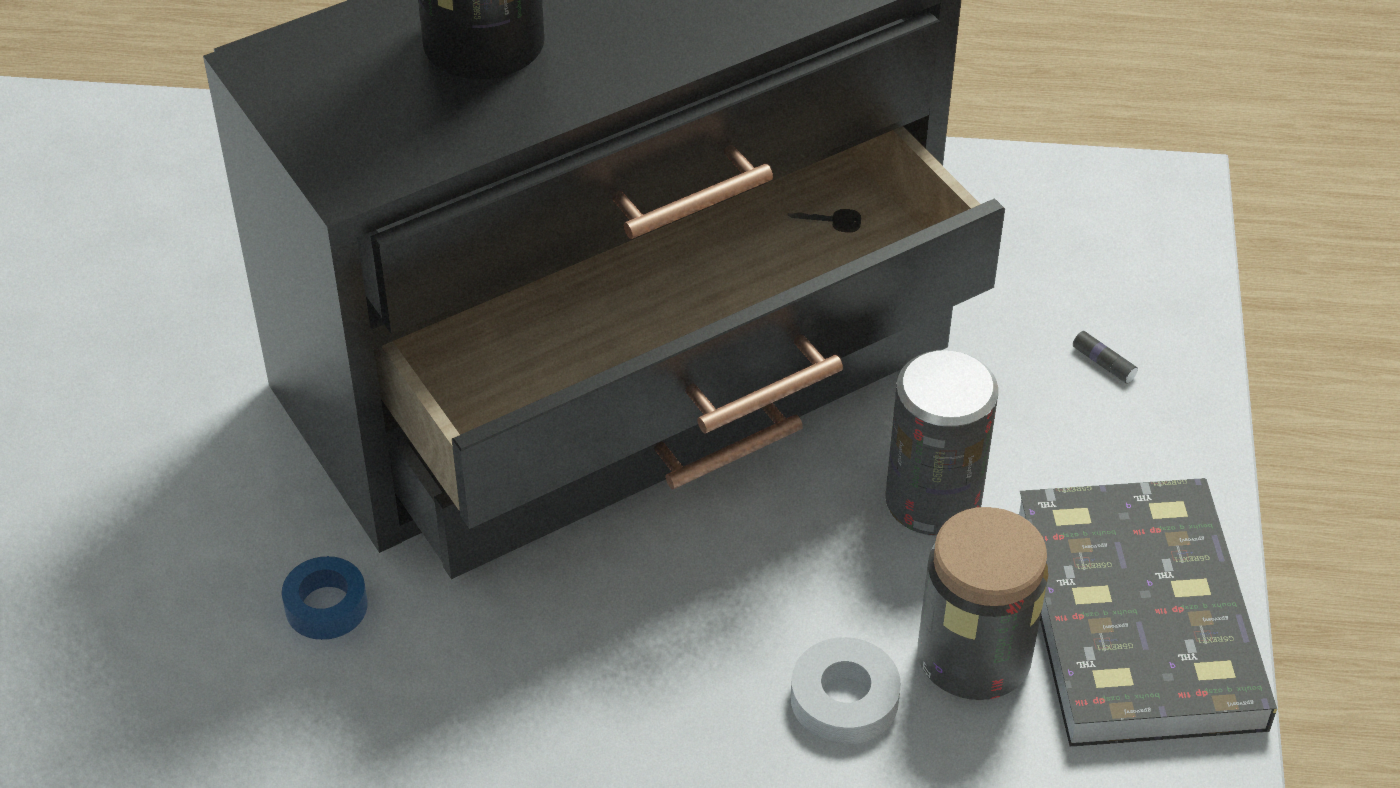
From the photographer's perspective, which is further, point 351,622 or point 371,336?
point 351,622

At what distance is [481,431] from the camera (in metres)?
1.384

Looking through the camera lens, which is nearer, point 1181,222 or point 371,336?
point 371,336

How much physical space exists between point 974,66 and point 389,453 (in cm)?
183.0

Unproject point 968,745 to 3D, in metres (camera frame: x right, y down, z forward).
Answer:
(0.169, 0.222, 1.461)

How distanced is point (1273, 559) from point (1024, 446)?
3.614ft

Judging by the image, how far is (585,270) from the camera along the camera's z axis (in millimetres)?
1578

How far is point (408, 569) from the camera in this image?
1552 mm

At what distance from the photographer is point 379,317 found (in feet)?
4.657

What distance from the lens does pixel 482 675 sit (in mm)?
1495

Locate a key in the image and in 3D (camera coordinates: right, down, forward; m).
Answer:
[838,219], at (0.096, -0.121, 1.608)

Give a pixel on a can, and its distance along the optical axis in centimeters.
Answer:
(940,439), 149.4 centimeters

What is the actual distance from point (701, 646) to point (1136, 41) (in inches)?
76.78

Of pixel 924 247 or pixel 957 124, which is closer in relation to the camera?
pixel 924 247

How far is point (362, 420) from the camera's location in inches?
57.59

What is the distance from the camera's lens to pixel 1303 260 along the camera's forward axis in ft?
9.693

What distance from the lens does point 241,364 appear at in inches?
65.98

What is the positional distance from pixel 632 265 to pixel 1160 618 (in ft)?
1.389

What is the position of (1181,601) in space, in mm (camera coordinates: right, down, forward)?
(313, 135, 1504)
